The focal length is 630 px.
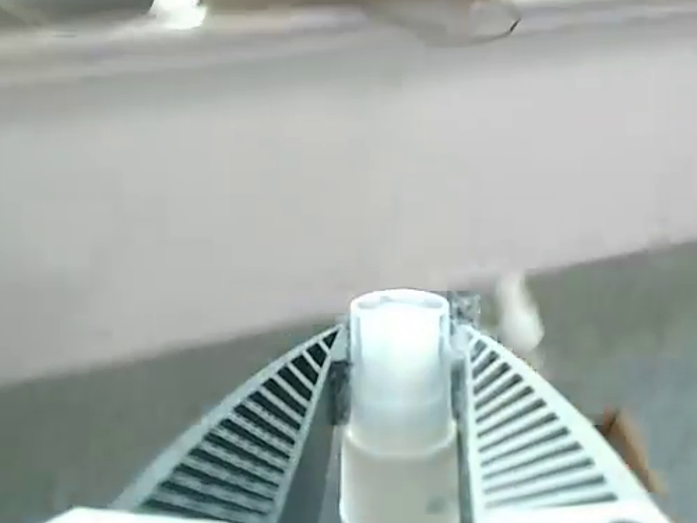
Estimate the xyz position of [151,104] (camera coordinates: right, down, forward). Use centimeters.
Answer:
(-13.0, -10.4, 42.4)

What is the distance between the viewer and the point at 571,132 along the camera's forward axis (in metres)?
0.521

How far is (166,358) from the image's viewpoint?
1.760ft

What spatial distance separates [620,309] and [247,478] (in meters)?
0.528

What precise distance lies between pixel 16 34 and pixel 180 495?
0.350 m

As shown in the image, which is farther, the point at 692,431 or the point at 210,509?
the point at 692,431

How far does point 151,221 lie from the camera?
1.560ft

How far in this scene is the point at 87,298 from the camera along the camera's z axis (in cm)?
49.8

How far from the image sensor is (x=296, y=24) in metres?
0.384

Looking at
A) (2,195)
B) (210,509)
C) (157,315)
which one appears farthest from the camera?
(157,315)

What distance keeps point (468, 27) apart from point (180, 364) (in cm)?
34.4

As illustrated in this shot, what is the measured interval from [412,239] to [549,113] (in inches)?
6.03

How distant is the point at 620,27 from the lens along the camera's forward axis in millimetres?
472

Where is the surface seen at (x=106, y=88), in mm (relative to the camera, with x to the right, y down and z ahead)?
(-154, -110, 409)

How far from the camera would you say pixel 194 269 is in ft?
1.662

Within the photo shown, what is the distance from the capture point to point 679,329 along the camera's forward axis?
53.2 cm

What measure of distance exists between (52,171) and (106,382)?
178 mm

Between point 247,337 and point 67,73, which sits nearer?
point 67,73

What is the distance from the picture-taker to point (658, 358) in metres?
0.508

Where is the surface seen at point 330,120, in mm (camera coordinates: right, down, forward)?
(-13, -103, 462)

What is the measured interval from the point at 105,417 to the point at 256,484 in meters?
0.443

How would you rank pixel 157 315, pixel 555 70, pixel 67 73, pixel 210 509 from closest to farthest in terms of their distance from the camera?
pixel 210 509 < pixel 67 73 < pixel 555 70 < pixel 157 315

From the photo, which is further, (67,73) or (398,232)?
(398,232)
